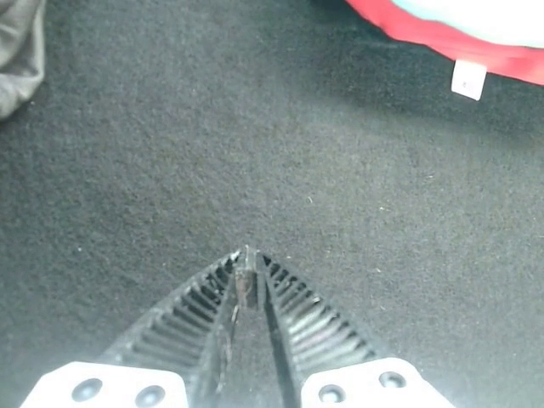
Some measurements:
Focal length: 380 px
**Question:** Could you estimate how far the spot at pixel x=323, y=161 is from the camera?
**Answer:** Roughly 16.0 cm.

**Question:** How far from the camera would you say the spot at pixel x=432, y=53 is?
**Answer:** Roughly 17.9 cm.

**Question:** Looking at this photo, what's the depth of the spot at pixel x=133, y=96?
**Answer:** Roughly 14.7 cm.

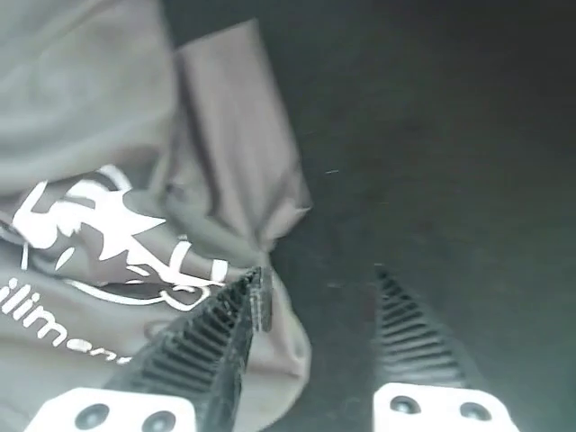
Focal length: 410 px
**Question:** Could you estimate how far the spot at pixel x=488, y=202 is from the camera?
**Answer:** Roughly 22.6 cm.

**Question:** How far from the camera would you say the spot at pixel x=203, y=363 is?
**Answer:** Roughly 7.3 cm.

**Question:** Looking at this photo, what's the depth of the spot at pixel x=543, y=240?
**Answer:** Roughly 22.6 cm.

